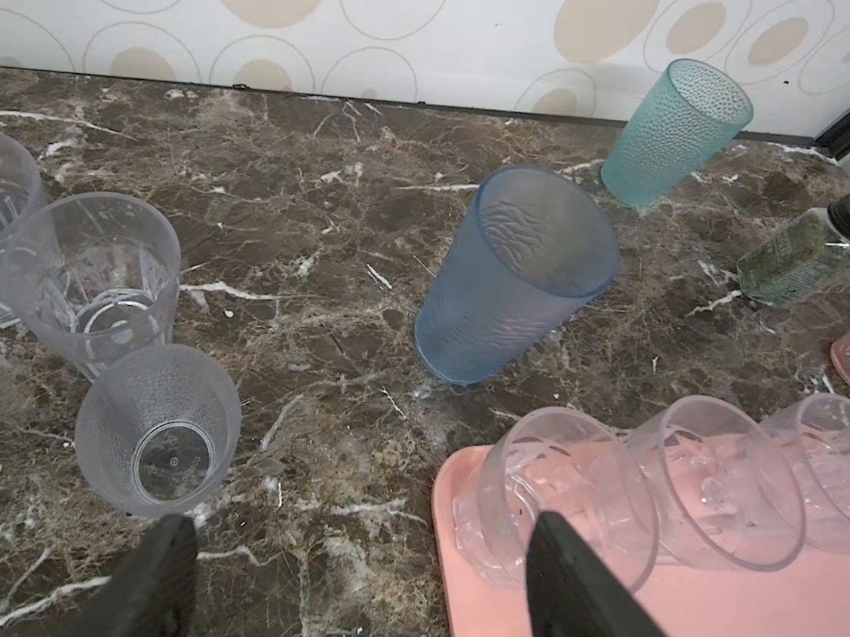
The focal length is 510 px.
Prompt: Suppose a robot must pull the teal tumbler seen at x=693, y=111, not push it, so it lines up with the image centre. Which side of the teal tumbler should the gripper hold, left or right?
Response: Left.

Prompt: Suppose a toy car drives from the teal tumbler straight to the photo's left side. Does it have to cross the middle of the photo?
Response: Yes.

